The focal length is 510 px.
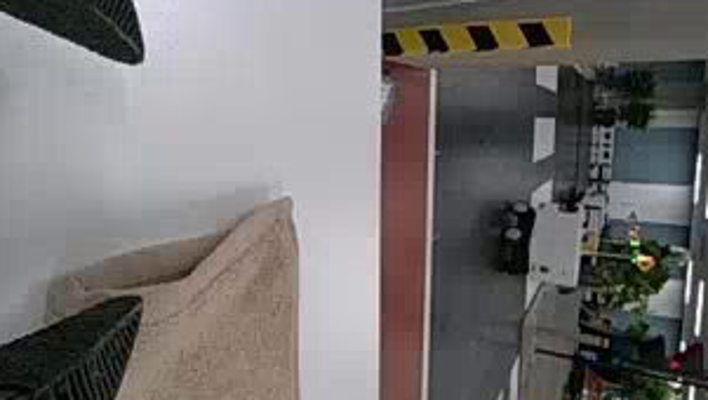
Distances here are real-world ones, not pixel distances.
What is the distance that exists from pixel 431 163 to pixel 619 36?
1423mm

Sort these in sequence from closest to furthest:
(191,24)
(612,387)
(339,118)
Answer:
(191,24) → (339,118) → (612,387)

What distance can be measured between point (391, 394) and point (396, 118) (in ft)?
4.740

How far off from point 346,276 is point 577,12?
5.408 feet

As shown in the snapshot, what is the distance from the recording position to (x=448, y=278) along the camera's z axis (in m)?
3.505

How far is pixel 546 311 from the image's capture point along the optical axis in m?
7.849

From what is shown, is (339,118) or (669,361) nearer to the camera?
(339,118)

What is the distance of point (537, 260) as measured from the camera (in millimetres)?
4808

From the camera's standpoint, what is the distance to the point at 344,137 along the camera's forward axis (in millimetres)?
405

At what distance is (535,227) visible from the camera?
16.040ft

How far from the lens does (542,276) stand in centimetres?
476.8

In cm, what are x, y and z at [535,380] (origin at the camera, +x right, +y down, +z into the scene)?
(249.5, 248.2, 719.1)

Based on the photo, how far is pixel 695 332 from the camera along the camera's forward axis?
11070 millimetres

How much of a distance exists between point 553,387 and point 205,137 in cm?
1009.5

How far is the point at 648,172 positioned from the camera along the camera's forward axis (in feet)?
44.394

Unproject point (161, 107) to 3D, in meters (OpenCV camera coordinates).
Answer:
(-0.099, -0.048, 0.257)

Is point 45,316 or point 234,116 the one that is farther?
point 234,116

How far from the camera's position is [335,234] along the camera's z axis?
40.7cm

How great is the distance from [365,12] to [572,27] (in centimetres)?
158.2

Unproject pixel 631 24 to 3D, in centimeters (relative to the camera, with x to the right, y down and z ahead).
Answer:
(90.3, -57.2, 165.3)

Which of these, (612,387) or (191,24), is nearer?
(191,24)

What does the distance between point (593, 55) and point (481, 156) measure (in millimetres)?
2019

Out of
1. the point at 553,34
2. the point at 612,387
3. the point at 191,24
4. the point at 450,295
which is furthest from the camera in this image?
the point at 612,387
